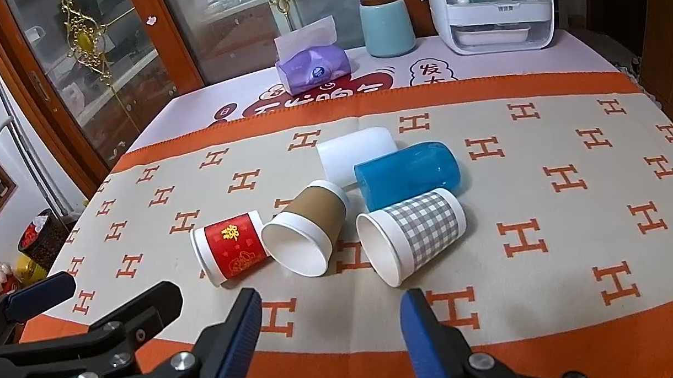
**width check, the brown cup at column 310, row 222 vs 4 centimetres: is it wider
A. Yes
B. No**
A

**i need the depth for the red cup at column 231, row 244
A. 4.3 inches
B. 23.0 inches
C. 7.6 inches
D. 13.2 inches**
D

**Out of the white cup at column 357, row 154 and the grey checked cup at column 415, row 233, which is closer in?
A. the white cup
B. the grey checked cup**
B

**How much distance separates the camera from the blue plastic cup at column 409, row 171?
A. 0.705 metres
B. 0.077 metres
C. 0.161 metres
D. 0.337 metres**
D

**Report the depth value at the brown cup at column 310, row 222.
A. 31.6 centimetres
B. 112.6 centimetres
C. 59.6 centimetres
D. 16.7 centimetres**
A

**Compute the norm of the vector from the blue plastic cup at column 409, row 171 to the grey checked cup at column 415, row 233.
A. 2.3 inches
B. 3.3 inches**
B

